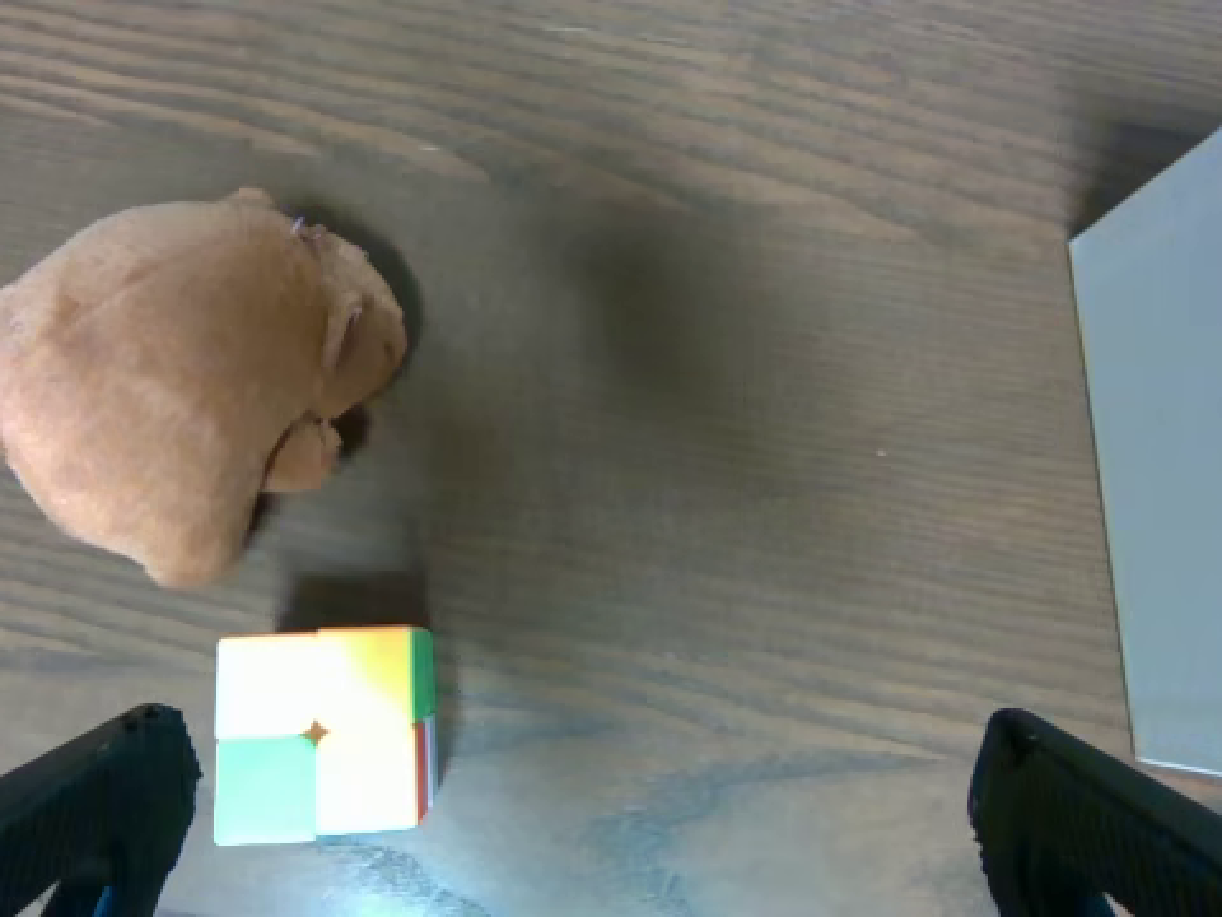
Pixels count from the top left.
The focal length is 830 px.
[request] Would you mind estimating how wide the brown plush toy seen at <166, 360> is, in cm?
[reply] Side to side, the width of the brown plush toy seen at <166, 360> is about 9.8 centimetres.
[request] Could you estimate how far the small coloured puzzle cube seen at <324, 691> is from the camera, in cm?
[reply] Seen from the camera, the small coloured puzzle cube seen at <324, 691> lies at a depth of 20.6 centimetres.
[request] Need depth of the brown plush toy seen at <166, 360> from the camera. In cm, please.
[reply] Looking through the camera, the brown plush toy seen at <166, 360> is about 19.2 centimetres away.
